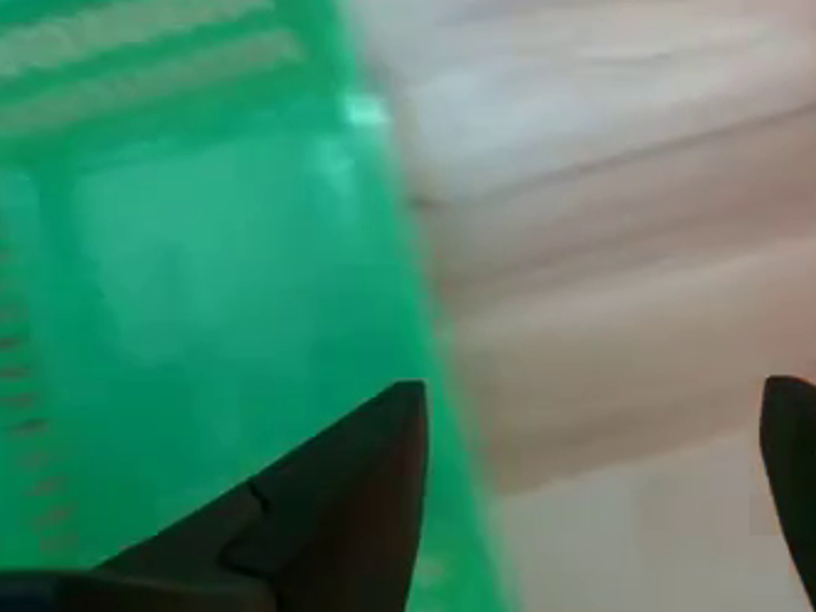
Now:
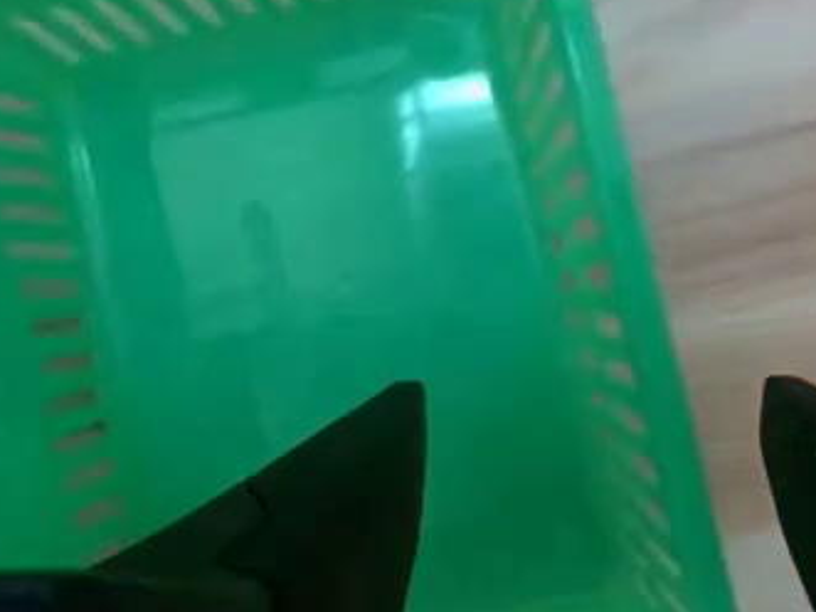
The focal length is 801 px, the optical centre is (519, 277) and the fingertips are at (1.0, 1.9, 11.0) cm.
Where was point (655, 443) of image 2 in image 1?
[440, 426]
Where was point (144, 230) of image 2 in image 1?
[78, 264]
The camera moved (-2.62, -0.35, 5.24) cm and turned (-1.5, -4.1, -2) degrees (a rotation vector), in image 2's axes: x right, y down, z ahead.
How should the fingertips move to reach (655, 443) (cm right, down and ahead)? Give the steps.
In image 1: (440, 426)
Lens distortion: small
Corrected for the turn = (440, 426) rotated by (1.5, 4.1, 2) degrees = (493, 402)
Shift in x = 493 − 655 = -162 px
Pixels from centre = 493 − 519 = -26 px
Depth = (focal length × move right − pixels from centre × move ahead) ÷ shift = (801 × (-2.62) − (-26) × 5.24) ÷ (-162) = (-2098.62 − (-136.24)) ÷ (-162) = -1962.38 ÷ (-162) = 12.1 cm
Right of the camera = (x − centre x) × depth ÷ focal length = (655 − 519) × 12.1 ÷ 801 = 2.1 cm
Down from the camera = (y − centre y) × depth ÷ focal length = (443 − 277) × 12.1 ÷ 801 = 2.5 cm
Offset = (right, down, depth) − fingertips = (2.1, 2.5, 12.1) − (1.0, 1.9, 11.0) = (1.1, 0.6, 1.1) cm
If I closed now, would that point be between the fingertips? maybe
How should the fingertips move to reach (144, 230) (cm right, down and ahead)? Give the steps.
In image 1: (78, 264)
Lens distortion: small
Corrected for the turn = (78, 264) rotated by (1.5, 4.1, 2) degrees = (151, 230)
Shift in x = 151 − 144 = 7 px, too small to triangulate
Estimated depth ≈ 17.8 cm
Right of the camera = (x − centre x) × depth ÷ focal length = (144 − 519) × 17.8 ÷ 801 = -8.3 cm
Down from the camera = (y − centre y) × depth ÷ focal length = (230 − 277) × 17.8 ÷ 801 = -1.0 cm
Offset = (right, down, depth) − fingertips = (-8.3, -1.0, 17.8) − (1.0, 1.9, 11.0) = (-9.3, -2.9, 6.8) cm
If I closed now, would that point be between the fingertips? no
